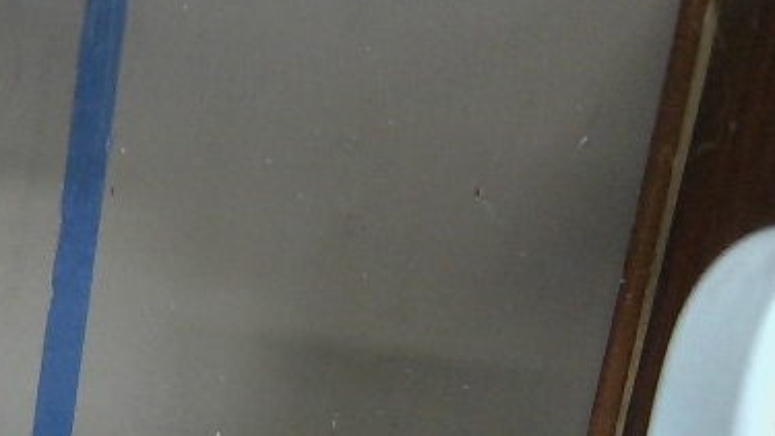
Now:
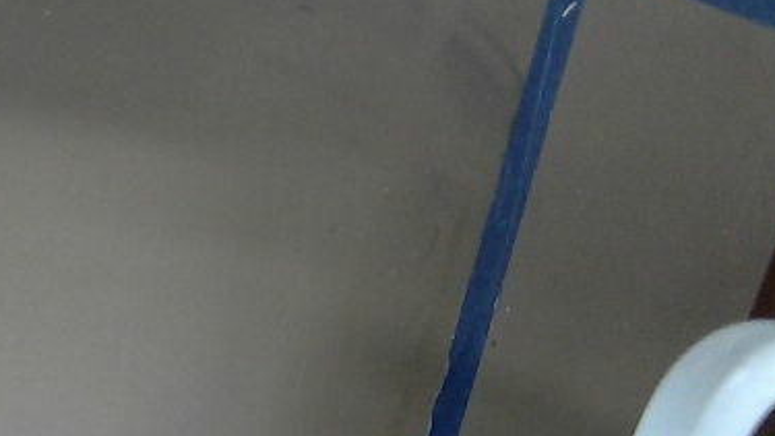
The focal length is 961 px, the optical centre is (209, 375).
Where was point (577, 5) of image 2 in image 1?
out of view
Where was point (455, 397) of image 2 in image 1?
[77, 257]
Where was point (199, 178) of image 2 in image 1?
out of view
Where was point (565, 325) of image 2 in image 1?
[196, 164]
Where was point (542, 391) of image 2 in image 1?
[181, 243]
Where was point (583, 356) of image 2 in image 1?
[224, 199]
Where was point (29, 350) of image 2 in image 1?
out of view
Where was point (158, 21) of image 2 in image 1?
out of view
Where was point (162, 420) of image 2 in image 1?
out of view
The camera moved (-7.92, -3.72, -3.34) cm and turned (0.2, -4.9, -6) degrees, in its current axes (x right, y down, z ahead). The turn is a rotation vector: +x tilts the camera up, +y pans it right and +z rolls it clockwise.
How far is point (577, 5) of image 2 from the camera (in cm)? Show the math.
In image 1: out of view, so can't triangulate
Estimated depth ≈ 25.7 cm
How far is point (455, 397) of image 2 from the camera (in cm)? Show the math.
In image 1: (77, 257)
Lens distortion: small
Corrected for the turn = (77, 257) rotated by (-0.2, 4.9, 6) degrees = (173, 253)
Shift in x = 173 − 455 = -282 px
Pixels from centre = 173 − 209 = -36 px
Depth = (focal length × move right − pixels from centre × move ahead) / shift = (961 × (-7.92) − (-36) × (-3.34)) / (-282) = (-7611.12 − 120.24) / (-282) = -7731.36 / (-282) = 27.4 cm
